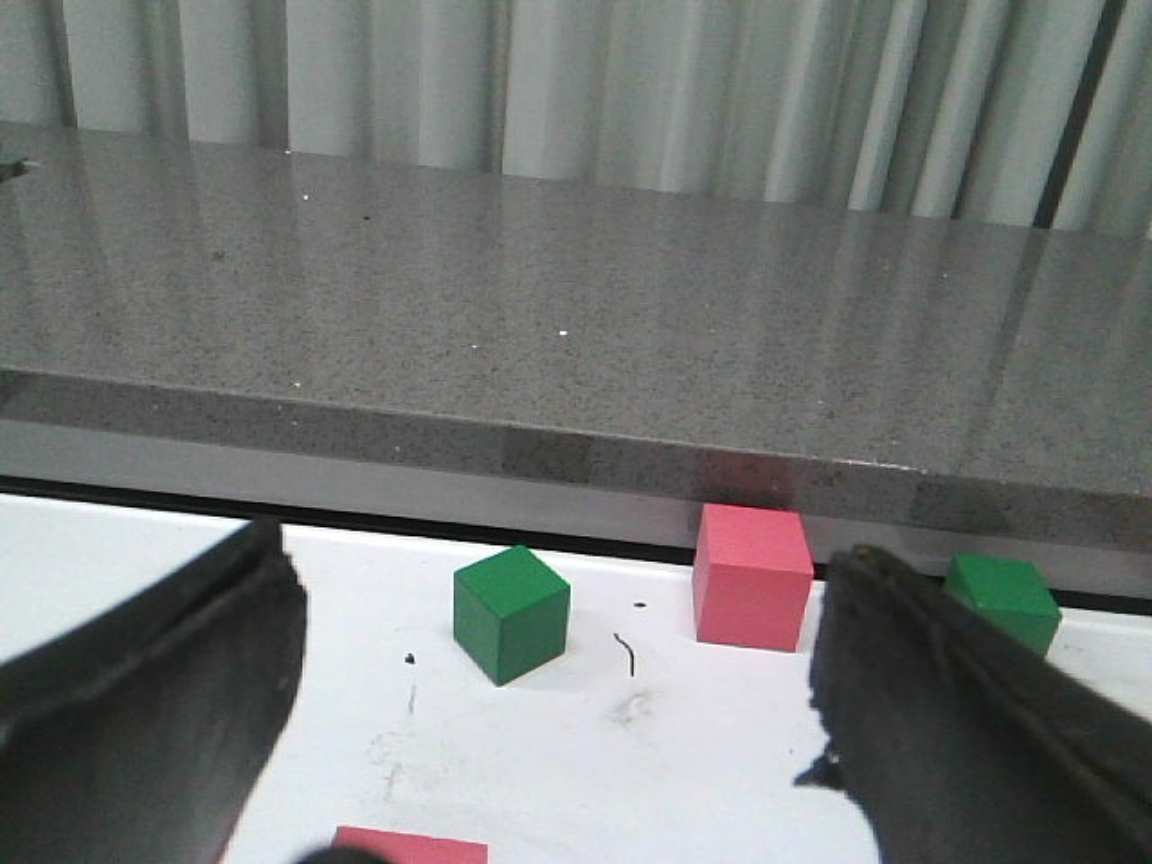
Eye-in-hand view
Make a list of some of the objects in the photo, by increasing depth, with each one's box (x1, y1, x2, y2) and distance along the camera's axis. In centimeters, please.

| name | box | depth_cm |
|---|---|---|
| green cube | [454, 545, 571, 686] | 47.3 |
| red cube | [693, 504, 814, 652] | 50.5 |
| green cube | [945, 554, 1062, 655] | 51.6 |

